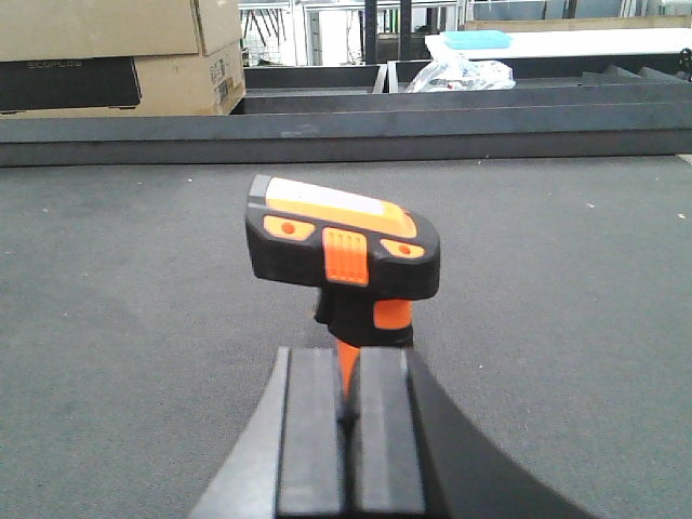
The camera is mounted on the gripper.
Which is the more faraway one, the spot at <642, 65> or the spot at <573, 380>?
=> The spot at <642, 65>
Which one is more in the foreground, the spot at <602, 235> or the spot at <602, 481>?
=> The spot at <602, 481>
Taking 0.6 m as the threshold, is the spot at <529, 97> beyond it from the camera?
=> Yep
